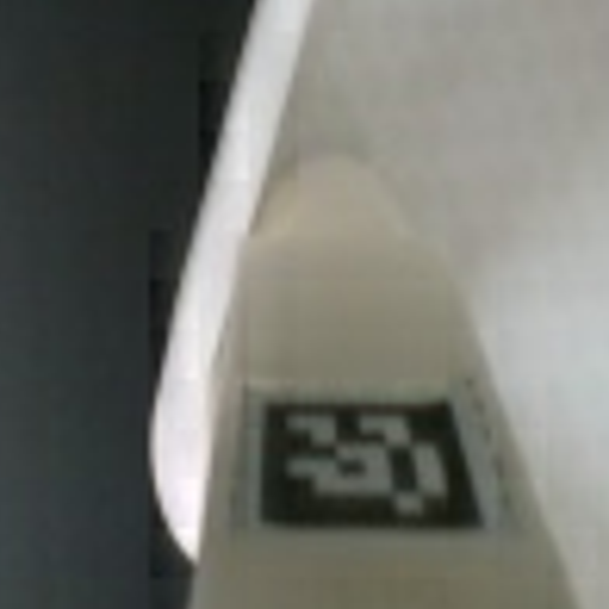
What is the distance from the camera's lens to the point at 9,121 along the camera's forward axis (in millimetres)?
176

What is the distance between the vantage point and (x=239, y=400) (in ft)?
0.357

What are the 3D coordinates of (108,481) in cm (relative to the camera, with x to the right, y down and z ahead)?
(-3.8, 1.9, 18.7)

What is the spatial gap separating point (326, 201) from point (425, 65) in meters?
0.023

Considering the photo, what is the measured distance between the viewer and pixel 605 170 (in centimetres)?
17.7

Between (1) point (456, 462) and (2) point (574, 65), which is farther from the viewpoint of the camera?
(2) point (574, 65)

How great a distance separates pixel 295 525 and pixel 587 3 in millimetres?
104

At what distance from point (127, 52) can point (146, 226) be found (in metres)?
0.018

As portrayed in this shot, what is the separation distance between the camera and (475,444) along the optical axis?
0.103 m

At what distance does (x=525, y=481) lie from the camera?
97 millimetres

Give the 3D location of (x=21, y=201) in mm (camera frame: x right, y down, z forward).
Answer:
(-52, -11, 178)

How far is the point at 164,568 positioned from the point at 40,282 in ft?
0.129

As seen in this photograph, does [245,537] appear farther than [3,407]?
No

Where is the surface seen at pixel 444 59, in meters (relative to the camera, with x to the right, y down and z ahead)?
(0.024, -0.024, 0.174)

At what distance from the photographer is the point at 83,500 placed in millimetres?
188

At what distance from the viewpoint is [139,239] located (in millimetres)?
180

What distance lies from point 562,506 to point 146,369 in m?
0.080

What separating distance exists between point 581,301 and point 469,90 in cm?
3.1

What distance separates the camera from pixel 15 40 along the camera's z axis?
17.4cm

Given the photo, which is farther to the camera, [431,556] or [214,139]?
[214,139]

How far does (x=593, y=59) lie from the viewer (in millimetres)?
174
